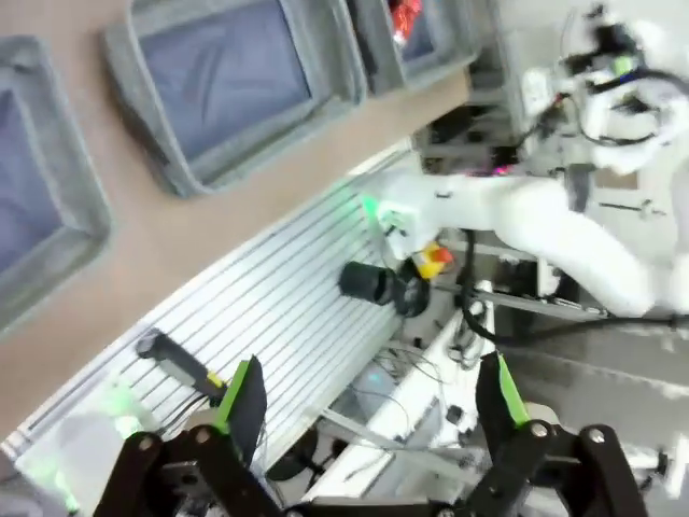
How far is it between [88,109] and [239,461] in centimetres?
38.3

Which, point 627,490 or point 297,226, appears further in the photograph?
point 297,226

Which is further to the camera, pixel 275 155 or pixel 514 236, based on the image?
pixel 514 236

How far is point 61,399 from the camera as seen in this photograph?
43.4 cm

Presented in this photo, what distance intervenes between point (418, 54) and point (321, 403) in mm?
774

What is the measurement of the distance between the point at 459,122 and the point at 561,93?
0.676 meters

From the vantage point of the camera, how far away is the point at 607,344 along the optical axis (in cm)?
285.7

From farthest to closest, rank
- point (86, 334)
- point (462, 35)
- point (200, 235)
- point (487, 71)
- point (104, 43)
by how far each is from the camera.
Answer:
point (487, 71), point (462, 35), point (200, 235), point (86, 334), point (104, 43)

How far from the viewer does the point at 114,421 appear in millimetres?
483

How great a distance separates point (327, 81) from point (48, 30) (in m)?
0.373

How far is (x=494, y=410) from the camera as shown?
112 millimetres

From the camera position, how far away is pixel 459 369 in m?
1.135

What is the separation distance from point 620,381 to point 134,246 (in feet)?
11.105

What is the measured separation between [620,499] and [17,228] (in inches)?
17.43

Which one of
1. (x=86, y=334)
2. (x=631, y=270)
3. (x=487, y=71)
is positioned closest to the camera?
(x=86, y=334)

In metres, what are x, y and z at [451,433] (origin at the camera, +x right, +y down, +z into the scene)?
(0.346, 0.559, 1.191)

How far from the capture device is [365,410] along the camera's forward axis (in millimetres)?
932

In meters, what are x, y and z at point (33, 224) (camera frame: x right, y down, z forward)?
(-0.302, -0.040, 0.287)

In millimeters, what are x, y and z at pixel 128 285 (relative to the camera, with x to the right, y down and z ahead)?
(-240, 22, 382)

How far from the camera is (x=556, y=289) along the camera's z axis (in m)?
2.114

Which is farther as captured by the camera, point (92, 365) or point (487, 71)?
point (487, 71)

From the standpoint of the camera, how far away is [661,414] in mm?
2062

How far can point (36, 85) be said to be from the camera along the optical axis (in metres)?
0.247
